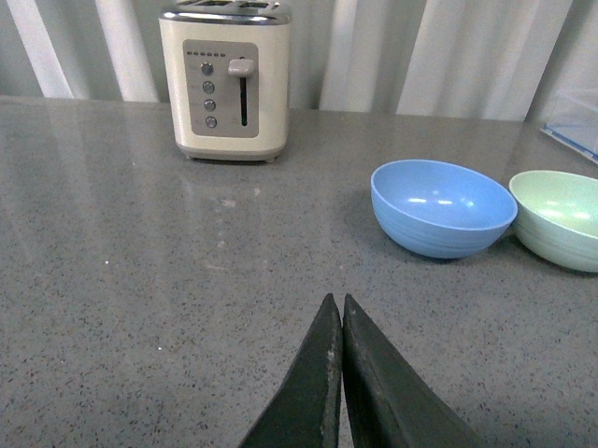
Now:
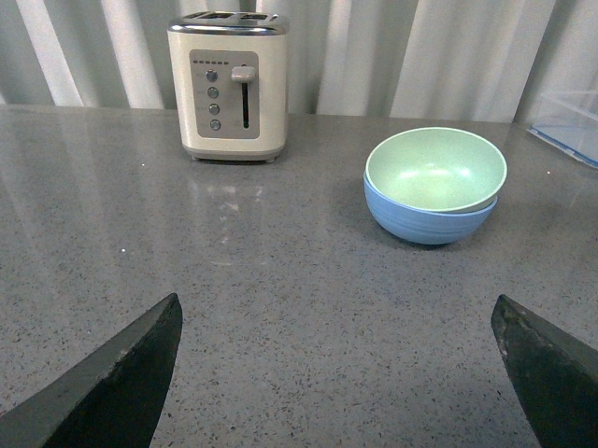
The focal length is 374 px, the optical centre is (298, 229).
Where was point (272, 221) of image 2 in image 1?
[271, 230]
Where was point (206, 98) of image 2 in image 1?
[201, 93]
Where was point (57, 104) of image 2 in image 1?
[45, 95]
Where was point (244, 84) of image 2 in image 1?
[242, 78]
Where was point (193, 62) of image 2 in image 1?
[187, 53]
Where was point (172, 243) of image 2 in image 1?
[161, 254]
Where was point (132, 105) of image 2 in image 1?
[124, 98]
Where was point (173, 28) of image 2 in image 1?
[165, 16]
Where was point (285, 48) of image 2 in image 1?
[287, 39]
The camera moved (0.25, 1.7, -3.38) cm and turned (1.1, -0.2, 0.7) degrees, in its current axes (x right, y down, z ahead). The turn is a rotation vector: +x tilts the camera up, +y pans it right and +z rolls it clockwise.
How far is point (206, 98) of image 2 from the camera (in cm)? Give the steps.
Match in image 1: (201, 93)
Lens distortion: small
Without the rotation = (201, 93) rotated by (-1.1, 0.2, -0.7) degrees = (201, 102)
Parallax in x = 201 − 206 = -5 px, too small to triangulate
Depth by eye ≈ 47.4 cm
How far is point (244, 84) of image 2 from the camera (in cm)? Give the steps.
Match in image 1: (242, 78)
Lens distortion: small
Without the rotation = (242, 78) rotated by (-1.1, 0.2, -0.7) degrees = (242, 87)
Parallax in y = 87 − 84 = 3 px, too small to triangulate
Depth by eye ≈ 46.8 cm
